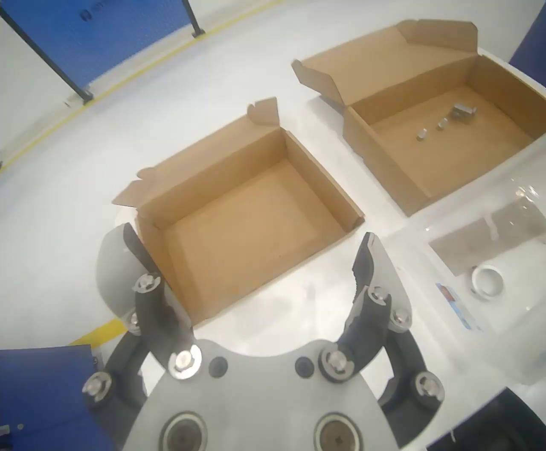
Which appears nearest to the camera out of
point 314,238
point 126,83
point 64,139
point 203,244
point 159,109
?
point 314,238

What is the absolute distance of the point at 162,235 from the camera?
0.41 m

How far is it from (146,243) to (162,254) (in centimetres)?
3.8

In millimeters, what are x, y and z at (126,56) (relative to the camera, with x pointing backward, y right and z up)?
(-2272, -1649, 2011)

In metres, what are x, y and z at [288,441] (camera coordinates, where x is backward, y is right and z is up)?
(-0.047, 0.006, -0.053)

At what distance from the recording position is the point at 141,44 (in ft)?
7.34

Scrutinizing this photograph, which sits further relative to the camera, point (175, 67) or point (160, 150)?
point (175, 67)

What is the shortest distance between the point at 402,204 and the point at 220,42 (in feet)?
9.38

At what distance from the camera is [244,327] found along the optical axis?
12.45 inches

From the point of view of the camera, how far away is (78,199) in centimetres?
171.0

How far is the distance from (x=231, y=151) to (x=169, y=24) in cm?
302.2

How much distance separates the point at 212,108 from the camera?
1.76m

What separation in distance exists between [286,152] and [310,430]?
16.48 inches

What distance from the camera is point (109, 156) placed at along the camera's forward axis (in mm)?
1834

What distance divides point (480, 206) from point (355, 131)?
241 mm

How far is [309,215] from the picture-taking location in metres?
0.36

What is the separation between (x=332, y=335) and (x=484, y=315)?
0.689 feet

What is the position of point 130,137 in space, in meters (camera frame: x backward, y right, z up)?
(-1.875, -1.268, 0.832)

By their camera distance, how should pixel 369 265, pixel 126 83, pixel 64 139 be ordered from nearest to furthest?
pixel 369 265 < pixel 64 139 < pixel 126 83

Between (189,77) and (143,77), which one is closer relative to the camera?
(189,77)

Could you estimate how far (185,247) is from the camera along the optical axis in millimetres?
393

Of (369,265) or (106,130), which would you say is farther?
(106,130)

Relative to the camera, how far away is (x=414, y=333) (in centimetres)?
26.8
